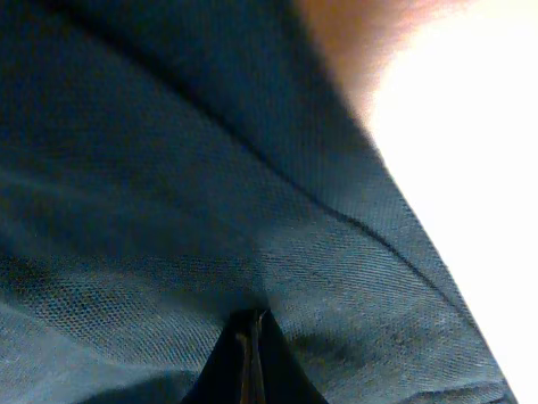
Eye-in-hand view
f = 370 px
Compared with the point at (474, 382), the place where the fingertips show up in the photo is higher.
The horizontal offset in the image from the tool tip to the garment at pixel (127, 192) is 0.024 m left.
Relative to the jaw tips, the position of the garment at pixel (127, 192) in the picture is higher.
